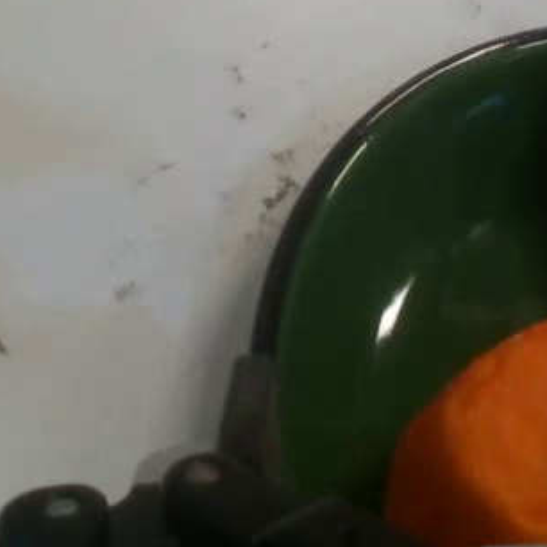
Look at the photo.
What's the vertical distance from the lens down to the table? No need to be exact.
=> about 23 cm
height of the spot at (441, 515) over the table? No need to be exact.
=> about 3 cm
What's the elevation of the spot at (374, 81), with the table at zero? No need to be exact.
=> about 0 cm
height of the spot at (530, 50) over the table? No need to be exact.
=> about 3 cm
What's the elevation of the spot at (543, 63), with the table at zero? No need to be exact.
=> about 3 cm
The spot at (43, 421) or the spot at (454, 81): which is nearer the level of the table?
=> the spot at (43, 421)
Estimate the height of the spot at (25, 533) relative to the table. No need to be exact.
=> about 11 cm
